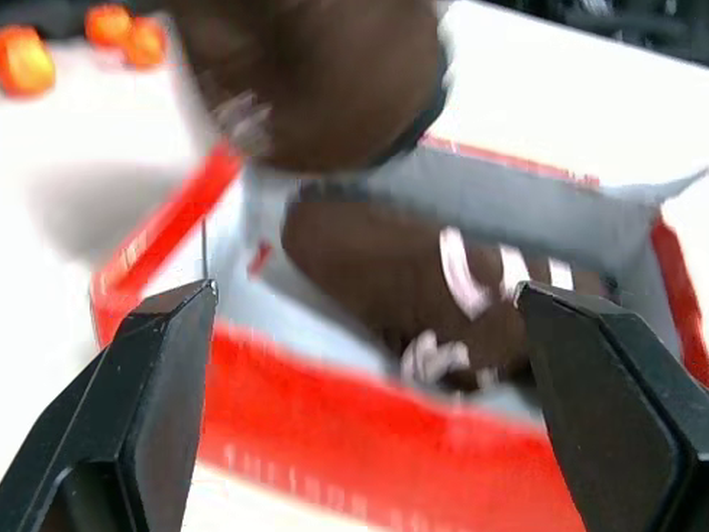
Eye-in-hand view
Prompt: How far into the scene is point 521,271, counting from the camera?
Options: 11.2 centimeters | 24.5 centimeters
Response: 24.5 centimeters

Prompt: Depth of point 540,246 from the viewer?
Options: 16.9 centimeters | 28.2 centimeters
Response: 28.2 centimeters

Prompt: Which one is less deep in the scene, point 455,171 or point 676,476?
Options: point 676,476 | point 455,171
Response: point 676,476

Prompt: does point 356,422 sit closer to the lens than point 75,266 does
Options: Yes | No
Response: Yes

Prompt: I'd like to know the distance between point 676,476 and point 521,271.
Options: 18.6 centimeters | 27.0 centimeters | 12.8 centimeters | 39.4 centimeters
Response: 18.6 centimeters

